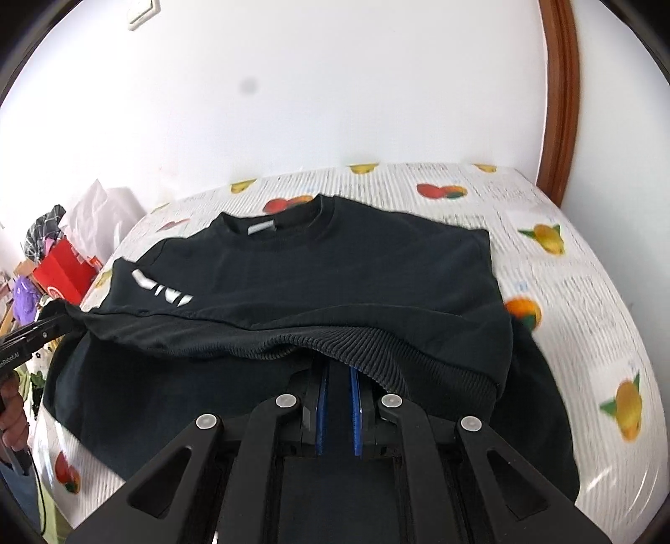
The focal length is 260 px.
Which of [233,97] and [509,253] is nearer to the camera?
[509,253]

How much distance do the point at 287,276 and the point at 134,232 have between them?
1.622ft

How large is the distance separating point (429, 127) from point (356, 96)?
15.0cm

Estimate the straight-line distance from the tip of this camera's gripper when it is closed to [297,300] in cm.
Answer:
13.1

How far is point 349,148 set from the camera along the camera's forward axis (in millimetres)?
456

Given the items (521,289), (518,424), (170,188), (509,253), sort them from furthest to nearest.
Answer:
(170,188) → (509,253) → (521,289) → (518,424)

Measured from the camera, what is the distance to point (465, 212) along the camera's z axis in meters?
0.327

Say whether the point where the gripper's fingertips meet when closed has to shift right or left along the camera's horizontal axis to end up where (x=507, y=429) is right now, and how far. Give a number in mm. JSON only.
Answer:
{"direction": "right", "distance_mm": 114}

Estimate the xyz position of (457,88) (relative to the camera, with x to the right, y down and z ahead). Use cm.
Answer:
(21.5, -36.0, 33.6)

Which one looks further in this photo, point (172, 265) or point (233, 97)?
point (233, 97)

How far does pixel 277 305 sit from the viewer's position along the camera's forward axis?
0.243m

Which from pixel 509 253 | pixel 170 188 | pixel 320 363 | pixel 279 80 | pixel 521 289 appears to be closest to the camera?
pixel 320 363

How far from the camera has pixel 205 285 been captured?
0.286 m

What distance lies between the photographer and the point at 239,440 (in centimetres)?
6.1

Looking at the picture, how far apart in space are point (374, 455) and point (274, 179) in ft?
1.710

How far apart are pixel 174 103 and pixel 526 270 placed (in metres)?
0.676

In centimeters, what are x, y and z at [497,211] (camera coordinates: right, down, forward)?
(23.2, -10.7, 32.2)

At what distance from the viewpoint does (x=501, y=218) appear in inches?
12.17

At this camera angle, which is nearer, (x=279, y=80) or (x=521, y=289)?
(x=521, y=289)

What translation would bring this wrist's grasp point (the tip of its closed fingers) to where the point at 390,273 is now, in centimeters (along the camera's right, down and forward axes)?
(4.9, -4.7, 12.4)

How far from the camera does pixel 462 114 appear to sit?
37.4 centimetres

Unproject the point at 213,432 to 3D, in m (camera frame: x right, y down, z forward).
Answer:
(-0.035, 0.041, 0.057)

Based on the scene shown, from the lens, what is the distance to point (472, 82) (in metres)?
0.319

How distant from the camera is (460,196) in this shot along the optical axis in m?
0.360

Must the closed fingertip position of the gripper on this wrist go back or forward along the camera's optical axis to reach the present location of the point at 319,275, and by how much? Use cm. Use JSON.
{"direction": "forward", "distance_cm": 14.2}

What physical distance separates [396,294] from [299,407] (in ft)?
0.569

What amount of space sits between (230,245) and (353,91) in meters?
0.341
